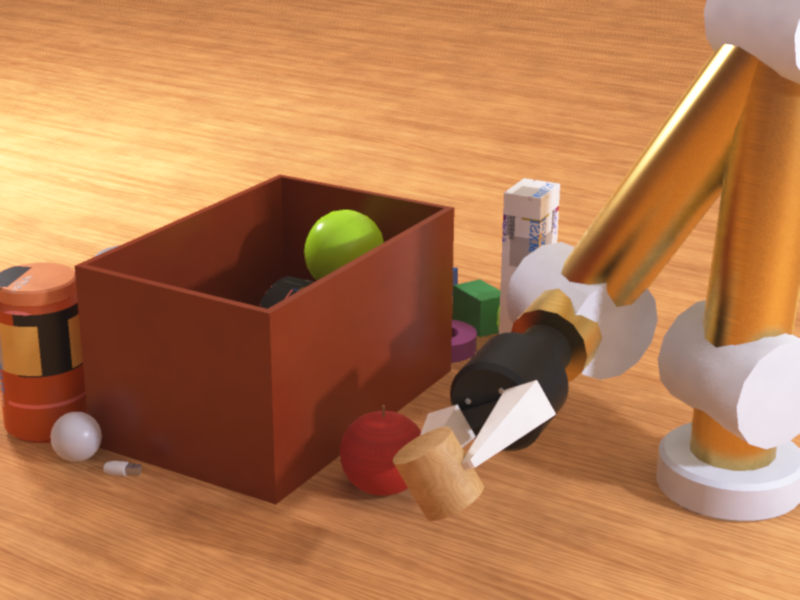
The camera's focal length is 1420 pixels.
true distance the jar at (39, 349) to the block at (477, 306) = 1.5 feet
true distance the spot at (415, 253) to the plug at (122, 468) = 1.1 feet
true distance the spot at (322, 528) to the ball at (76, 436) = 0.8 feet
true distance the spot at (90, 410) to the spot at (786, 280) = 2.0 feet
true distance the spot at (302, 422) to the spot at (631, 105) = 4.4 feet
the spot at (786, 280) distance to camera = 3.6 feet
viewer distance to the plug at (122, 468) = 3.9 feet
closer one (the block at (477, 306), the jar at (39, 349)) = the jar
